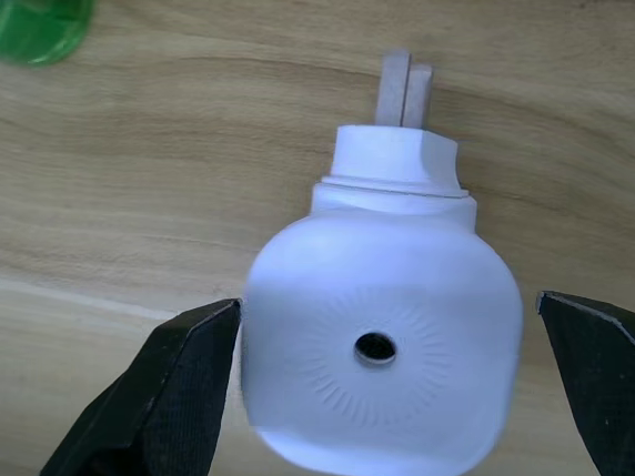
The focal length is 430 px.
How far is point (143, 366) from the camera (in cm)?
6.7
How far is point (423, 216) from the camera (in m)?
0.086
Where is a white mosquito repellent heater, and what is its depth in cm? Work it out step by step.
Pixel: (382, 356)
Edge pixels: (254, 262), (509, 272)
Span in pixels = sqrt((509 - 254)^2 + (272 - 262)^2) = 255 px
Real span: about 5.0 cm
Depth = focal length * real span / span in pixels = 430 * 5.0 / 255 = 8.4 cm
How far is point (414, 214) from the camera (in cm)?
8.7
